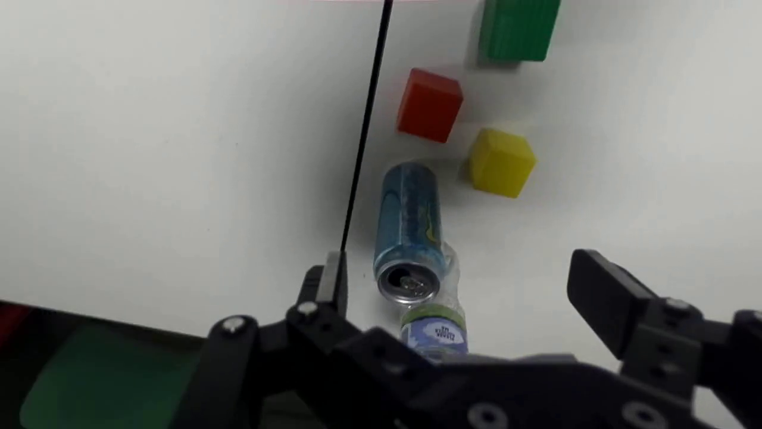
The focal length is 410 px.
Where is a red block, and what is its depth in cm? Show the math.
Location: (430, 107)
Endpoints: (401, 97), (457, 115)
Size in pixels = √((457 - 401)² + (115 - 97)²) = 59 px
True size ≈ 5.5 cm
Depth = focal length · true size / size in pixels = 410 · 5.5 / 59 = 38.2 cm
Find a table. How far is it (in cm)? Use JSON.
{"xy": [179, 179], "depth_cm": 50.9}
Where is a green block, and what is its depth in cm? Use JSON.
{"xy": [520, 30], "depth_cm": 33.6}
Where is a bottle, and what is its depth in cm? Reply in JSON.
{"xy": [437, 335], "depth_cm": 39.9}
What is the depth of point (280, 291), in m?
0.61
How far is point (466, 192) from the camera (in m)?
0.49
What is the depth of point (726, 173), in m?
0.45
